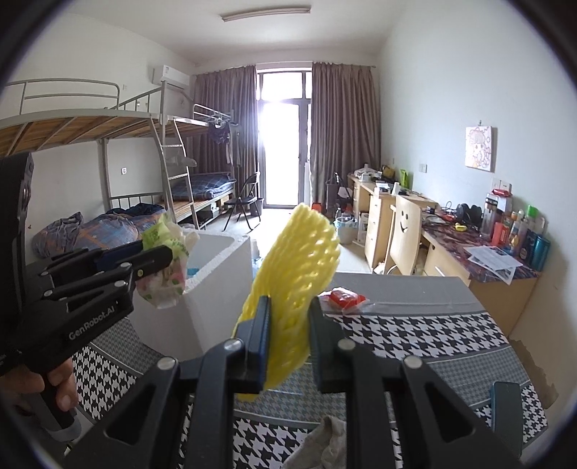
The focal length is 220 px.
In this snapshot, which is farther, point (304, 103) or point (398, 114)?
point (304, 103)

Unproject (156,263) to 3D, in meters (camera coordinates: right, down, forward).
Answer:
(-0.099, 0.021, 0.145)

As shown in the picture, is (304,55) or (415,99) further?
(304,55)

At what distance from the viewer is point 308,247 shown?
12.5 centimetres

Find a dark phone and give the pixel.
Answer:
(506, 406)

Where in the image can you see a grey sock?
(325, 446)

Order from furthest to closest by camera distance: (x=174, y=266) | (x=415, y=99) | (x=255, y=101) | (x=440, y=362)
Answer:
(x=255, y=101) > (x=415, y=99) > (x=440, y=362) > (x=174, y=266)

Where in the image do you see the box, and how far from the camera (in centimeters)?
(219, 289), 27.4 centimeters

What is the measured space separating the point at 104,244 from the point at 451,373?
1593 millimetres

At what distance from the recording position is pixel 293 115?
3480mm

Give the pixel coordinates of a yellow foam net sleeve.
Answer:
[295,273]

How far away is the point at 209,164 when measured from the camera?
375.5 cm

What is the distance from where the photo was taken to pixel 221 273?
0.908 feet

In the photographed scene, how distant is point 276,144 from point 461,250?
11.542 ft

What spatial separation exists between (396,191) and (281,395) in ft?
6.089

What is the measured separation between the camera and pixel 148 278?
5.55 inches

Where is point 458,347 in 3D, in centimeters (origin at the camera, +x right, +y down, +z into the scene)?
(32.2, 20.6, 28.4)

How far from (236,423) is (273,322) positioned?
0.720 ft

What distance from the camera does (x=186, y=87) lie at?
300.6 centimetres

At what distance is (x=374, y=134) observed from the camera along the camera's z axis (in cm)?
325.7

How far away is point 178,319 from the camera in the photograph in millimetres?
226

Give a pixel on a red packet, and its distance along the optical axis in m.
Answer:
(344, 298), 0.422 m

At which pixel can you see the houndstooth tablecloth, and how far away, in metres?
(415,336), 0.332 metres
